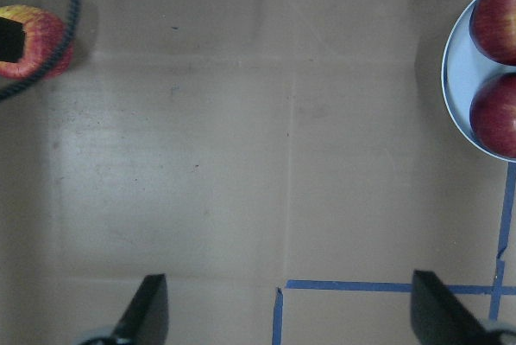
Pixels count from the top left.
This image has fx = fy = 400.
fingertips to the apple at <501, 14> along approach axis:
0.179 metres.
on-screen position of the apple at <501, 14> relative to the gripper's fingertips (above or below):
Above.
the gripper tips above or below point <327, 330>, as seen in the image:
Above.
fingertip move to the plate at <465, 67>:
0.191 metres to the right / 0.105 metres up / 0.239 metres forward.
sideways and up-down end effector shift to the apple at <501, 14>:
0.188 metres to the right / 0.144 metres up.
